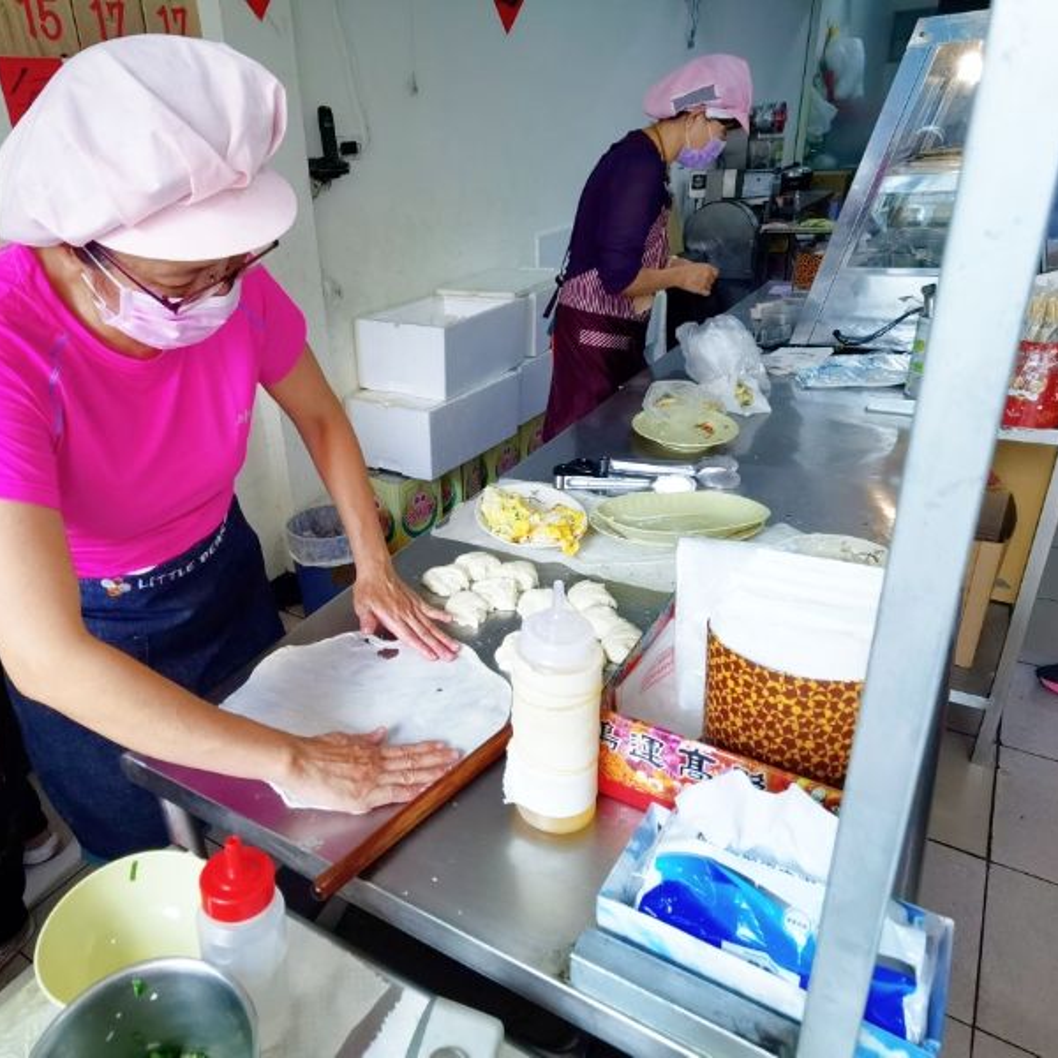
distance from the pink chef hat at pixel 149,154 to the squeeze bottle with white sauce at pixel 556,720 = 24 in
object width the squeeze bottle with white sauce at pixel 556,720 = 3 in
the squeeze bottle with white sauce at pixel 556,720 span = 8 in
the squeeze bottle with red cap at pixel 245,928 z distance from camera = 29 in
